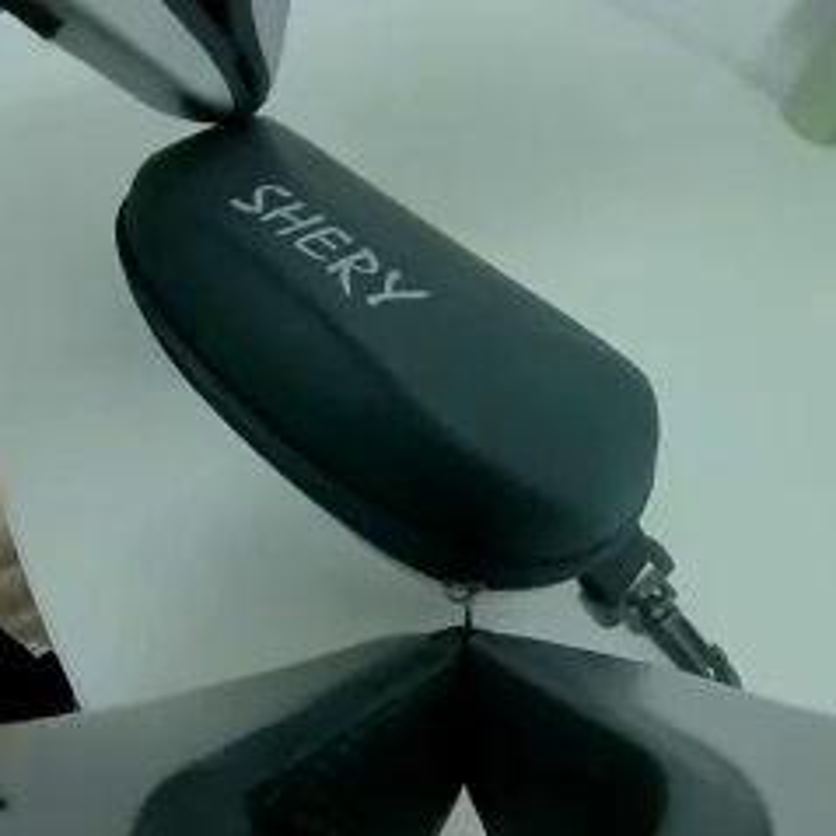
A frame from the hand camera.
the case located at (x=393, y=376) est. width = 7 centimeters
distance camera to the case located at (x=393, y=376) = 12 centimeters
